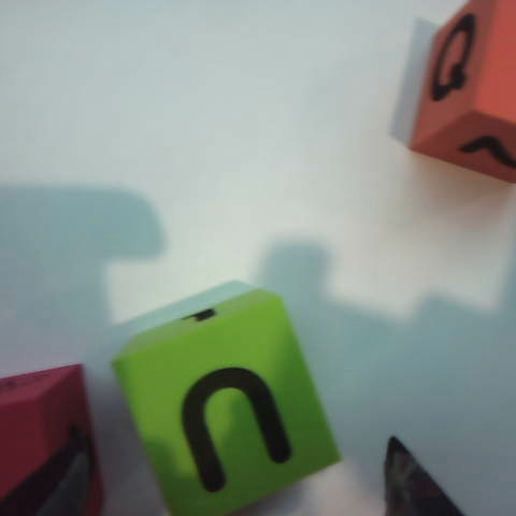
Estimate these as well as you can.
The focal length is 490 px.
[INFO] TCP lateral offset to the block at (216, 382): 10 millimetres to the left.
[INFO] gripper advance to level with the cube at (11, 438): 24 millimetres.
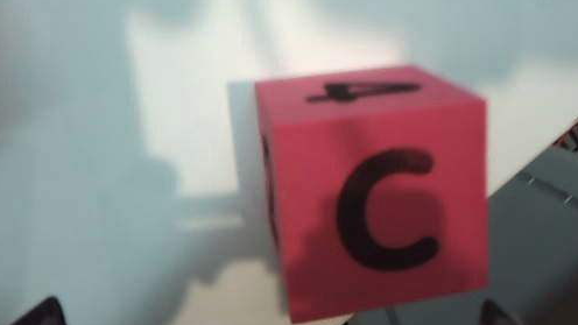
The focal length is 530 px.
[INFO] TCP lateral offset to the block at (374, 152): 21 millimetres to the right.
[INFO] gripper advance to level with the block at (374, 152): 36 millimetres.
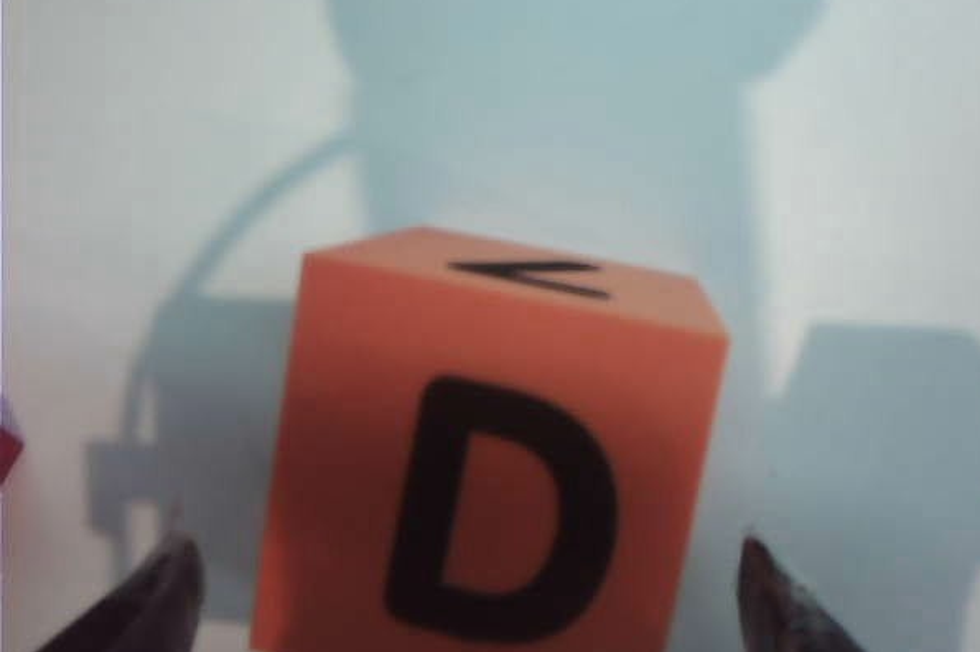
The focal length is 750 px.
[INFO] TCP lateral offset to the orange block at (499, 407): 5 millimetres to the right.
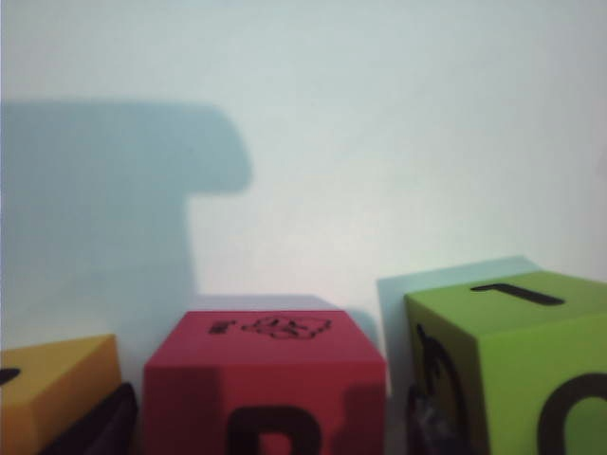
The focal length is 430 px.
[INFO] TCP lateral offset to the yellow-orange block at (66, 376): 49 millimetres to the left.
